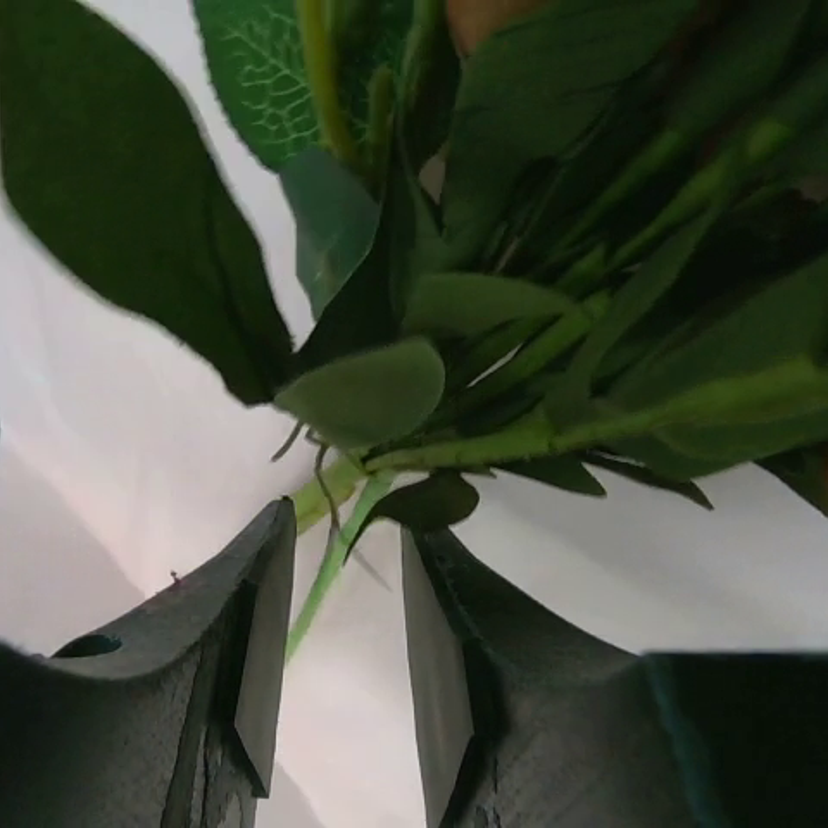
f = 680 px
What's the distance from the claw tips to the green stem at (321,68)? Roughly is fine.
0.09 meters.
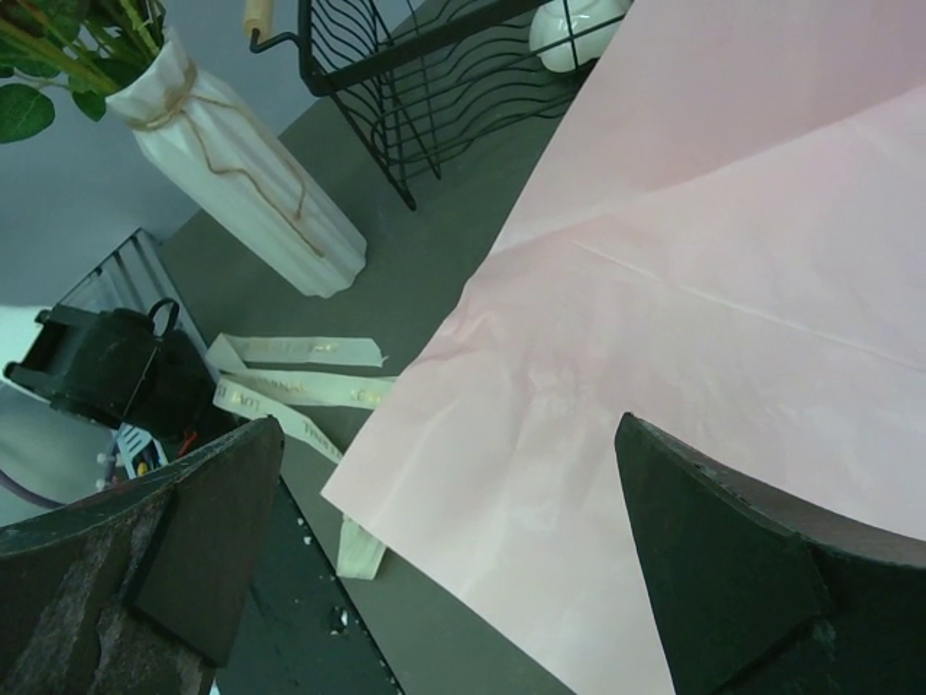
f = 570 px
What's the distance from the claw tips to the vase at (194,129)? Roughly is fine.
0.33 meters.
